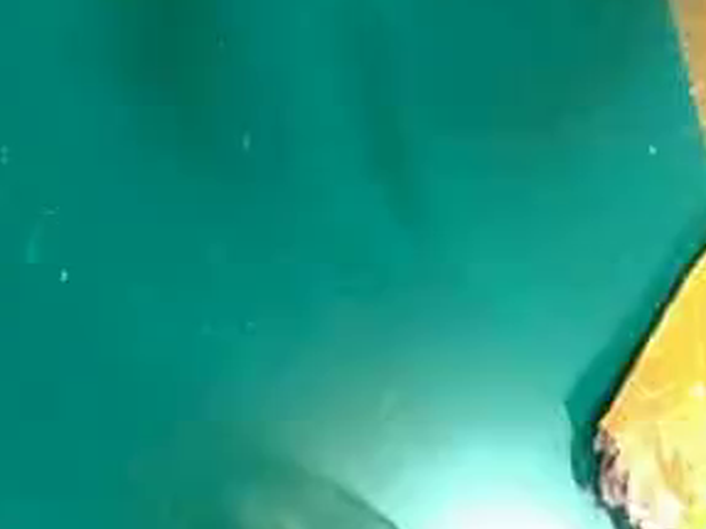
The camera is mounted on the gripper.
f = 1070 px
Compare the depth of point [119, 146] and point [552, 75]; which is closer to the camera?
point [119, 146]

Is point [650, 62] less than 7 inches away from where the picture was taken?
no

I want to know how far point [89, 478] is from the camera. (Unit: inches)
9.1 inches

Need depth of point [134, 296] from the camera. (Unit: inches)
9.0 inches

